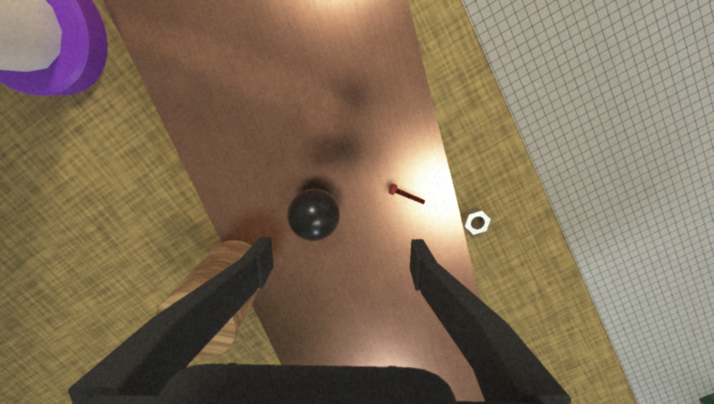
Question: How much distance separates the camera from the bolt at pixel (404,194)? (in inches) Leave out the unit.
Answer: 10.9

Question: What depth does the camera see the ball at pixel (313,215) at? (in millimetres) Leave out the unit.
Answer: 246

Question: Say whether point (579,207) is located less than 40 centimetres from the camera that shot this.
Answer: No

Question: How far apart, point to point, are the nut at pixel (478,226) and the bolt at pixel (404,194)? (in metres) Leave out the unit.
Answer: 0.074

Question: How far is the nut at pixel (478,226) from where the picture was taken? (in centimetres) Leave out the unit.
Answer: 29.0

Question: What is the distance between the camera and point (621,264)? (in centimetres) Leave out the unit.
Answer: 98.7

